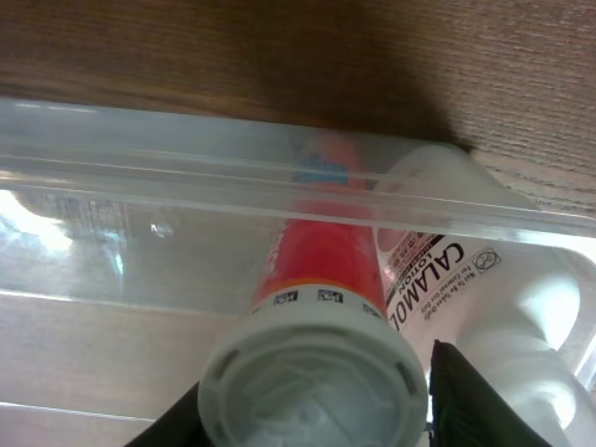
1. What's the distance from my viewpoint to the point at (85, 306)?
24.6 centimeters
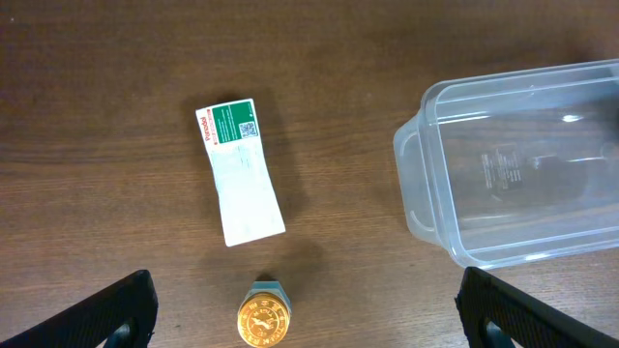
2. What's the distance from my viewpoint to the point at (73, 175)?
28.2 centimeters
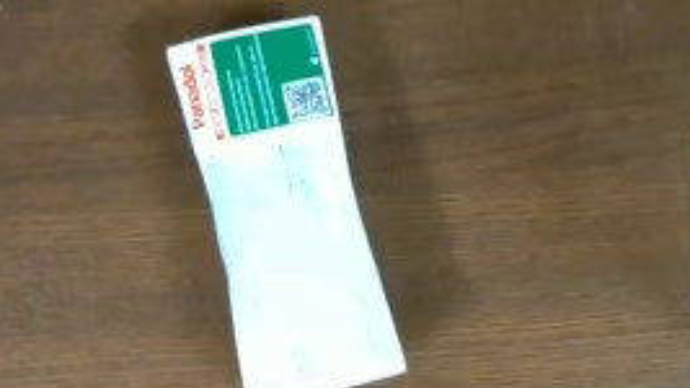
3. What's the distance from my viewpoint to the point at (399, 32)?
31.1 centimeters
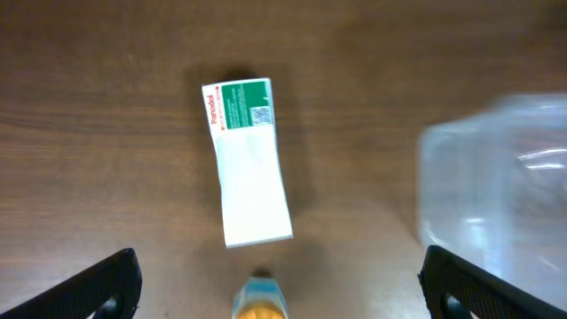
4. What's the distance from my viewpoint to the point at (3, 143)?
23.2 centimeters
